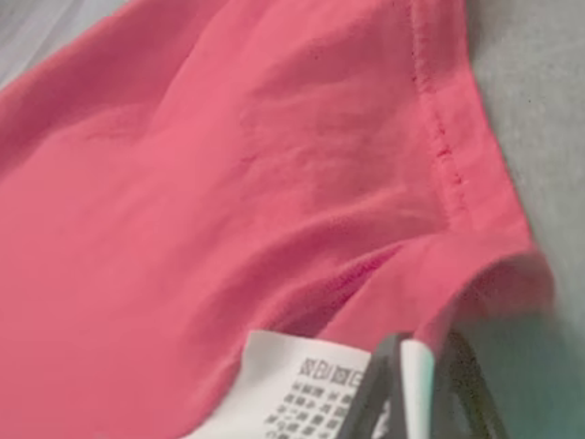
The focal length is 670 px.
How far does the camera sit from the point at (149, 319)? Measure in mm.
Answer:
162 mm
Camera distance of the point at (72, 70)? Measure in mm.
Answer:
280 mm
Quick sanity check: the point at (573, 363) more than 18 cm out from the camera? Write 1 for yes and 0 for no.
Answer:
0
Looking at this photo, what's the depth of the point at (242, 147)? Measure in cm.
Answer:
18.6 cm
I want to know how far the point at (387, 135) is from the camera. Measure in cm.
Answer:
17.6 cm
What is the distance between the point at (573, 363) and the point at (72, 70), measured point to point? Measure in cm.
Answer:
22.7 cm
